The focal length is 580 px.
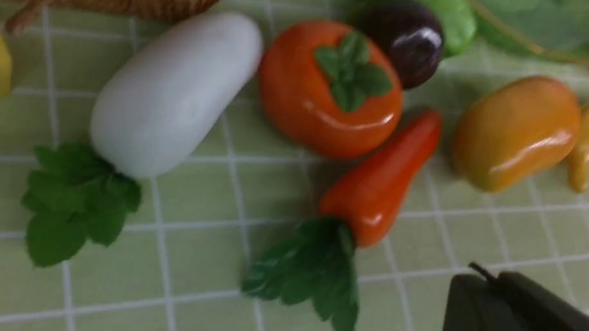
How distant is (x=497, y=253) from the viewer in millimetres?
425

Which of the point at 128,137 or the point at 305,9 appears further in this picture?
the point at 305,9

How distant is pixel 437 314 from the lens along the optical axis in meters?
0.376

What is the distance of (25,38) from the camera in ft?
1.044

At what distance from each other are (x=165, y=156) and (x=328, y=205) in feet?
0.345

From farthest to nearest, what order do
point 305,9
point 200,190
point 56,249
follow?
point 305,9
point 200,190
point 56,249

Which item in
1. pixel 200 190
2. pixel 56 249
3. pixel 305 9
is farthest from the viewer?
pixel 305 9

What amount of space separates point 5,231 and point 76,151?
2.00 inches

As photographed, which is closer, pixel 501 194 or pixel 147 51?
pixel 147 51

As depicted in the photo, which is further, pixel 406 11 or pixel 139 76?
pixel 406 11

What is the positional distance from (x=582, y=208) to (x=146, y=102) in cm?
37.9

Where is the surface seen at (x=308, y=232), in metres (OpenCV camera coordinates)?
(0.008, 0.037, 0.325)

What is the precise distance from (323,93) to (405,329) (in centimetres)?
15.5

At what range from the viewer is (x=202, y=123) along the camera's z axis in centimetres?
29.2

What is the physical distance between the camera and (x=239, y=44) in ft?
1.009

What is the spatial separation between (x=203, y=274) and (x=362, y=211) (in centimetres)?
9.5

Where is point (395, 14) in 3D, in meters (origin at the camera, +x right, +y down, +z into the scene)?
(0.064, -0.096, 0.376)

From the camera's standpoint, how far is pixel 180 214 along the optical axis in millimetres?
321

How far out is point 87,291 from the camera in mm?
282

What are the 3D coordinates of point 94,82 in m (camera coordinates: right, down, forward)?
(-0.115, -0.048, 0.329)

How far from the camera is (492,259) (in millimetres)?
420

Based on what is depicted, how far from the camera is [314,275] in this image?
1.031 ft

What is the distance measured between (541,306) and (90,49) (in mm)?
297
